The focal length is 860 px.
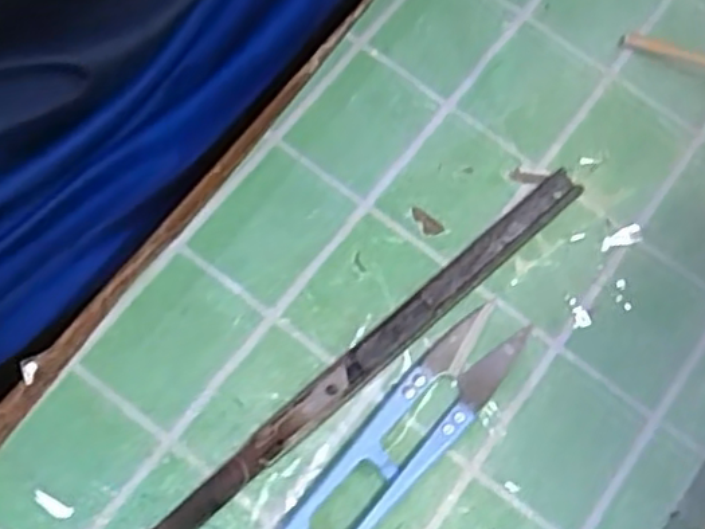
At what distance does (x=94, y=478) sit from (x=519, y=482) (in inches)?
4.96

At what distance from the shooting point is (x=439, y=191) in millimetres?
289

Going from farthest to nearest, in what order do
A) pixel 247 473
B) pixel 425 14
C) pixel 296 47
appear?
pixel 296 47 > pixel 425 14 > pixel 247 473

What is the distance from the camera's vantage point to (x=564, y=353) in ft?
0.888

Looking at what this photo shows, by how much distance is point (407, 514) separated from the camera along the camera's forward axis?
0.253 meters

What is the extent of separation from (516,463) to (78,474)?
13.0 centimetres

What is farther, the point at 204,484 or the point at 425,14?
the point at 425,14

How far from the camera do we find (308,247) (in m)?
0.280

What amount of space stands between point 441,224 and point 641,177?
73mm

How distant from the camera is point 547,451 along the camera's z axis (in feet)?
0.862

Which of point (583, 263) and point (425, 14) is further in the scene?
point (425, 14)

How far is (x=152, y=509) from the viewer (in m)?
0.251

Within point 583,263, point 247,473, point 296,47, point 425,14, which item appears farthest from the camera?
point 296,47

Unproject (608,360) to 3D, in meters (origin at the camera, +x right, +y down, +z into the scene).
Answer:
(0.082, 0.031, 0.271)

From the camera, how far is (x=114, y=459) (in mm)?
256

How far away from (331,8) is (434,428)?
210 mm

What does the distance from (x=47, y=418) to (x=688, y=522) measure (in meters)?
0.194

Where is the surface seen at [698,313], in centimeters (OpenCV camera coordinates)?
(11.5, 1.6, 27.7)

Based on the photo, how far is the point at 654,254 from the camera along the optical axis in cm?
28.3

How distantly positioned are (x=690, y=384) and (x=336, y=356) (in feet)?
0.374

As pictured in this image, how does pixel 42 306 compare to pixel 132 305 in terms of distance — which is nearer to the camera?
pixel 132 305

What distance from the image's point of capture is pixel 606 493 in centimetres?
25.9

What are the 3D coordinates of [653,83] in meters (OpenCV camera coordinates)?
(0.109, -0.065, 0.305)
